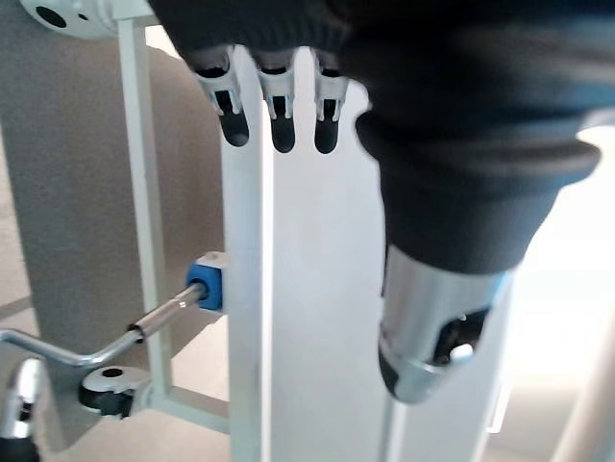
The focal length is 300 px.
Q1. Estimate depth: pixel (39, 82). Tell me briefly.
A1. 448 mm, roughly.

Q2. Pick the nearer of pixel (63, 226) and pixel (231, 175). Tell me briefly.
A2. Pixel (231, 175) sits closer.

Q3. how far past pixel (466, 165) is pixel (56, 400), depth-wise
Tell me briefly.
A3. by 443 mm

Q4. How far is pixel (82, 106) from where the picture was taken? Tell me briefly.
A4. Its depth is about 508 mm.

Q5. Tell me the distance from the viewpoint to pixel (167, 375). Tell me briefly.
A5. 539 mm.

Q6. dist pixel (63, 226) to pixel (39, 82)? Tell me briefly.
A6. About 221 mm, straight-line.

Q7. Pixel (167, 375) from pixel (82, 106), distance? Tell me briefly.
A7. Approximately 489 mm.

